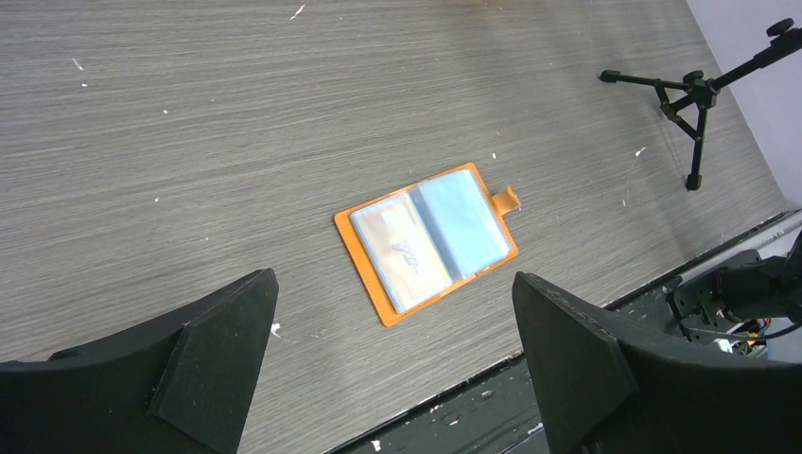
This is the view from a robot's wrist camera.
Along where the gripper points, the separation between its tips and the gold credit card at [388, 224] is 5.9 inches.
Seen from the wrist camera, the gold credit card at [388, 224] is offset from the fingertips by 0.3 inches left.
